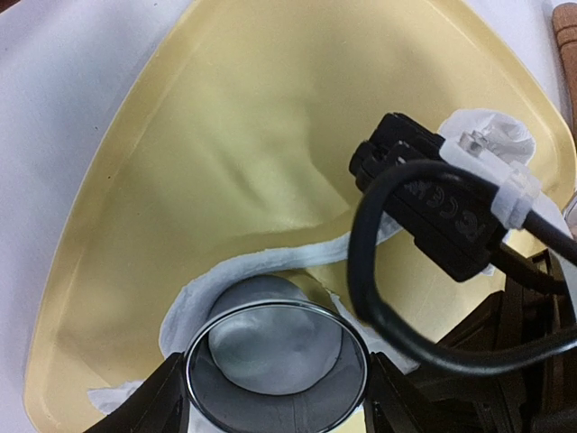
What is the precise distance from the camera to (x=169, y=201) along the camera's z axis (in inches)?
4.33

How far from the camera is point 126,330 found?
11.4 centimetres

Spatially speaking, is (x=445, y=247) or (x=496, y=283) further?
(x=496, y=283)

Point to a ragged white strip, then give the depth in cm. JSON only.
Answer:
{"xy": [270, 257], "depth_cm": 11.5}

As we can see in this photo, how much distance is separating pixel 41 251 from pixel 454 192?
15.4cm

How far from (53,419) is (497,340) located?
0.219m

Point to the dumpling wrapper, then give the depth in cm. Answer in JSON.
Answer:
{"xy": [270, 348], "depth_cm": 10.7}

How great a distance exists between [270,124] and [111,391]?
0.473ft

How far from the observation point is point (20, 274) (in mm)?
104

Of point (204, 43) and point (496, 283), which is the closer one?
point (204, 43)

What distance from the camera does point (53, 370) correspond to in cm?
11.1

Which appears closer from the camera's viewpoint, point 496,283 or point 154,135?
point 154,135

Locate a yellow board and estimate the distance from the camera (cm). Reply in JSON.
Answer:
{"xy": [226, 135], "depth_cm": 11.0}

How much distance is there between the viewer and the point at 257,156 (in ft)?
0.368

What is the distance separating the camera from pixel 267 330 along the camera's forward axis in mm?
108

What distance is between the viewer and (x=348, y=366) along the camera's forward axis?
0.096 metres

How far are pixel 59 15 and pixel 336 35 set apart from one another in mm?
121

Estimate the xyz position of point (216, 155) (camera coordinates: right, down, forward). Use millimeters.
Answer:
(-24, -20, 110)

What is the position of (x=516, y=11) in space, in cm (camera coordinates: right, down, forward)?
(14.3, -12.1, 12.1)

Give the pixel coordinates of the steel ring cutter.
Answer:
(203,334)

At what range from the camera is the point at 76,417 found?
11.6 cm
